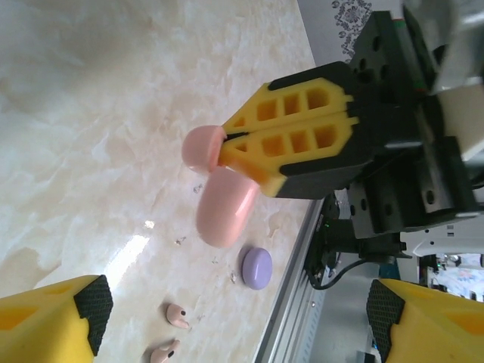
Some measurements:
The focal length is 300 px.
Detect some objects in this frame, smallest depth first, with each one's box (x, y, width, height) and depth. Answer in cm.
- small pink plastic piece: [196, 166, 63, 82], 11.4 cm
- small pink plastic piece: [182, 126, 44, 48], 12.0 cm
- small pink plastic piece: [166, 304, 23, 25], 25.3 cm
- purple round lid: [242, 247, 30, 43], 34.6 cm

